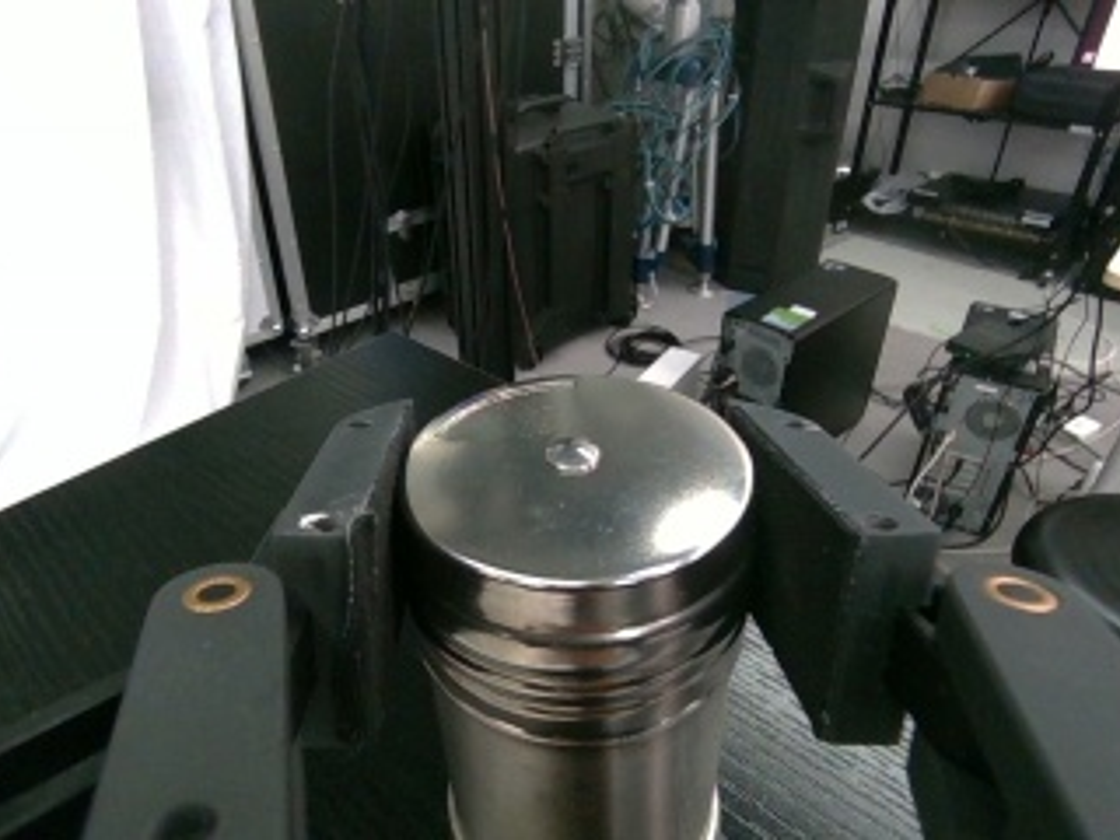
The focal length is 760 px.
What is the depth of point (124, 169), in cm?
150.5
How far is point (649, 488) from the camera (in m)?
0.08
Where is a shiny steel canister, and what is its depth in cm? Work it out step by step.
Pixel: (579, 477)
Edges: (414, 609), (743, 609)
Apparent span = 743 - 414 = 329 px
Actual span ≈ 3.3 cm
Depth = focal length × actual span / apparent span = 760 × 3.3 / 329 = 7.6 cm
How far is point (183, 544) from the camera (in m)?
0.21
